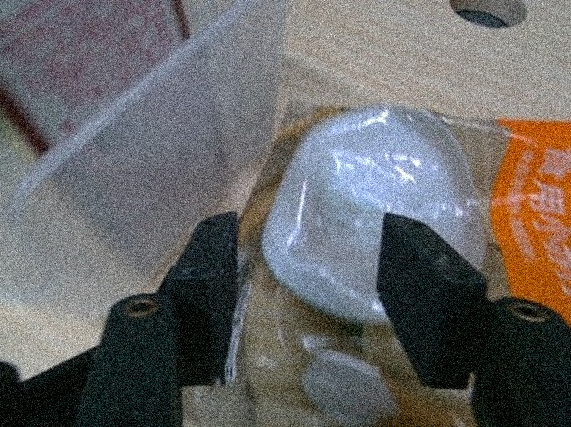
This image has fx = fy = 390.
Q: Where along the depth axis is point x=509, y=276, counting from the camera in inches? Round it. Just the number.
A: 5
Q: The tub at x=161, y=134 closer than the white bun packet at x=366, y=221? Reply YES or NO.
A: YES.
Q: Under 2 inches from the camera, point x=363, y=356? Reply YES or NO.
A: NO.
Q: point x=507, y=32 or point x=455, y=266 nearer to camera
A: point x=455, y=266
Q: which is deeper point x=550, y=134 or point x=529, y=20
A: point x=529, y=20
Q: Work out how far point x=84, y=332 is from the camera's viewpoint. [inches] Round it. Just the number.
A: 6
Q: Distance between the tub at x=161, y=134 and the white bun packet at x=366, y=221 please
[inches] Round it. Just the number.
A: 3
